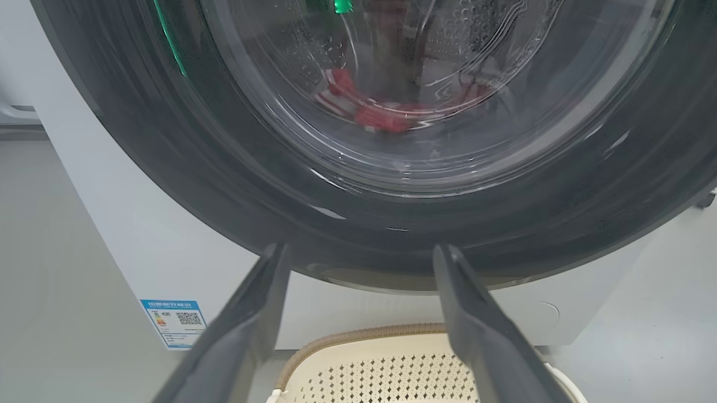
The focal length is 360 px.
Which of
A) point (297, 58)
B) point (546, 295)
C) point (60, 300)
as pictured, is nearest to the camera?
point (297, 58)

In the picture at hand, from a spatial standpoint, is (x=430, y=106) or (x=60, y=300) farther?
(x=60, y=300)

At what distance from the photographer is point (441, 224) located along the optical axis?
0.961ft

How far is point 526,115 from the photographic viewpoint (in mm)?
292

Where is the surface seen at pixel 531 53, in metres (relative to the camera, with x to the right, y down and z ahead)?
(0.142, -0.122, 0.286)

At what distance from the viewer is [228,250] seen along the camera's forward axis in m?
0.35

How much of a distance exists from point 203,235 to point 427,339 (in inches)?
9.88

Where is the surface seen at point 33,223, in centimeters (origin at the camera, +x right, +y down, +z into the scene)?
(-61.0, 4.1, 66.6)

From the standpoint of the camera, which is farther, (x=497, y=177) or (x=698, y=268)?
(x=698, y=268)

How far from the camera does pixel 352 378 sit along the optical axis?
399mm

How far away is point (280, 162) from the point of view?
0.936ft

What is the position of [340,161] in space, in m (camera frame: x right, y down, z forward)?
(-0.016, -0.034, 0.310)

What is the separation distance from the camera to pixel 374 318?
433 mm

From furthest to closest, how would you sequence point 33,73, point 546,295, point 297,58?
point 546,295 > point 297,58 > point 33,73

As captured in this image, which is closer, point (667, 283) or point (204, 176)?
point (204, 176)

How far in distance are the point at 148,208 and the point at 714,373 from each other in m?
0.78

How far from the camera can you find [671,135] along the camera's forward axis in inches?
9.22

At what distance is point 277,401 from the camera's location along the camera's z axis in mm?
314

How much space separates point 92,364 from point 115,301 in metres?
0.10

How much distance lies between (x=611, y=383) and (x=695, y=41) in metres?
0.46

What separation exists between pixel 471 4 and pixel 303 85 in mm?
158

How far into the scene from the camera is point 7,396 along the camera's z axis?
1.424 ft

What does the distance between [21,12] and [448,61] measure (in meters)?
0.31
